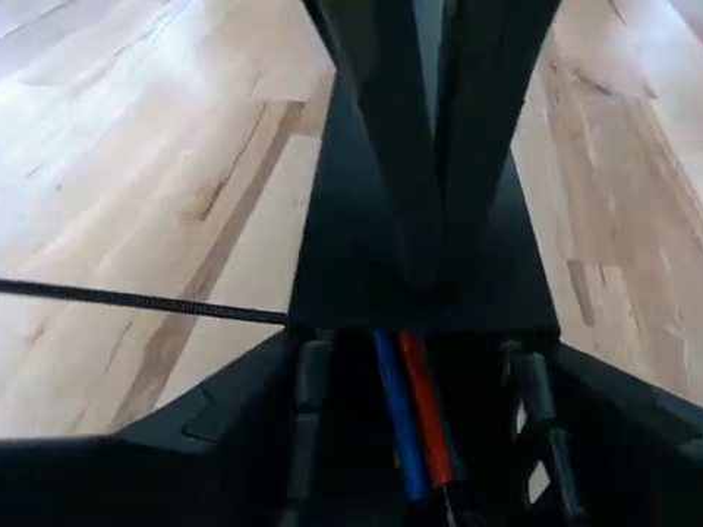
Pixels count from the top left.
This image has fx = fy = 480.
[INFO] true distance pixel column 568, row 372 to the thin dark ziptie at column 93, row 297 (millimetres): 150
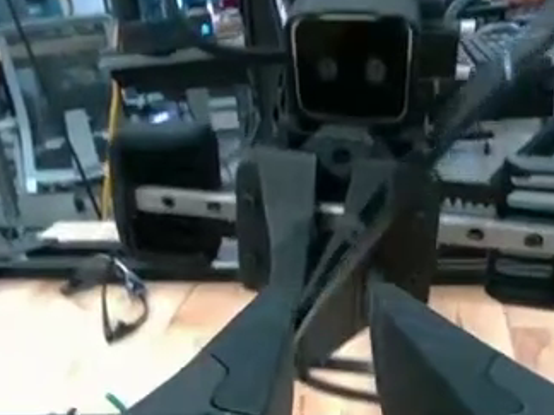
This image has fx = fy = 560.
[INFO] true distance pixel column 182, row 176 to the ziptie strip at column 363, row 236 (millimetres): 90
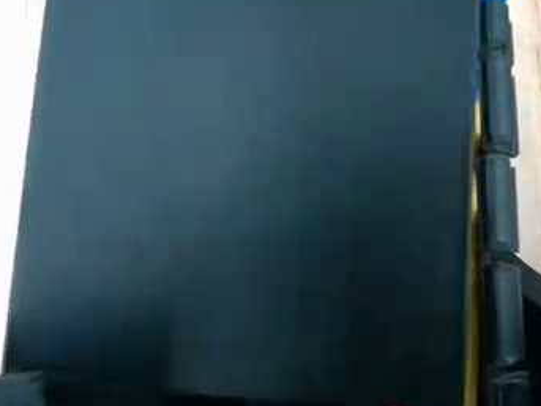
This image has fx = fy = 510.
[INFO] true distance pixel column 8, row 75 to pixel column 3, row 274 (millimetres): 44
